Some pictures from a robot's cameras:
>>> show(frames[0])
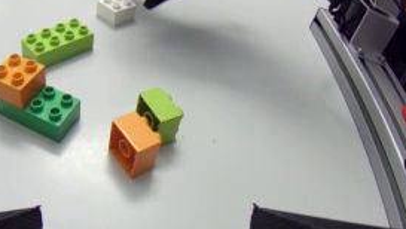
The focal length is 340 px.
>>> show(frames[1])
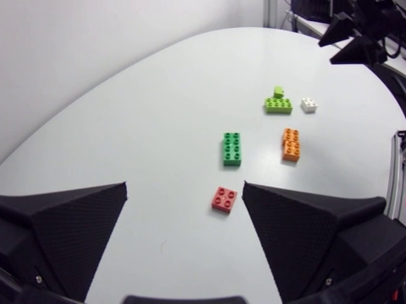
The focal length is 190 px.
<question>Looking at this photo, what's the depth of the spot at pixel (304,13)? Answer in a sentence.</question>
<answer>It's about 0.902 metres away.</answer>
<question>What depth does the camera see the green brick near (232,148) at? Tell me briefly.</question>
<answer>Maybe 0.344 metres.</answer>
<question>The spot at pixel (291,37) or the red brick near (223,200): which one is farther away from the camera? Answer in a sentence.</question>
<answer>The spot at pixel (291,37) lies farther out.</answer>
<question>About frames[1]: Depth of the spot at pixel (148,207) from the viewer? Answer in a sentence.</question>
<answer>The spot at pixel (148,207) sits about 0.305 metres away.</answer>
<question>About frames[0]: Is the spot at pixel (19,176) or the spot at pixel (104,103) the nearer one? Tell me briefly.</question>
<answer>The spot at pixel (19,176), it seems.</answer>
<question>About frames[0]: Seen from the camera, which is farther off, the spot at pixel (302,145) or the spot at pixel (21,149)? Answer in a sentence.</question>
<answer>That would be the spot at pixel (302,145).</answer>
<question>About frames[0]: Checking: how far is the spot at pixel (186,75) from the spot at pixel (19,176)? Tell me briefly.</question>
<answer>About 0.181 metres, straight-line.</answer>
